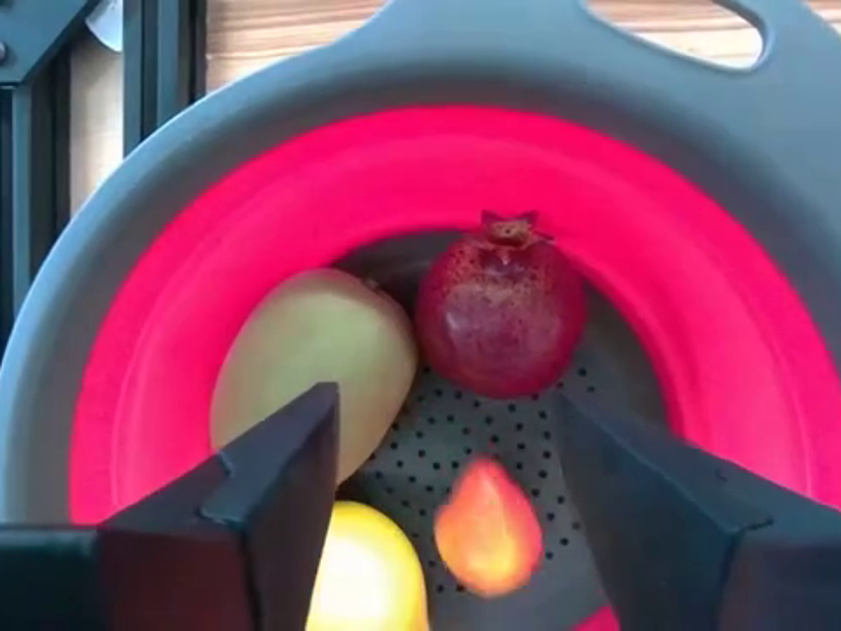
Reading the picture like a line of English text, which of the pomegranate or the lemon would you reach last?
the pomegranate
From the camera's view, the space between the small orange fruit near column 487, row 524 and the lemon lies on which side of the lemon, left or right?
right
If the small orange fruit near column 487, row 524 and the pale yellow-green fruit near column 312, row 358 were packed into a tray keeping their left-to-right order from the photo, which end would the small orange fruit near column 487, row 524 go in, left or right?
right
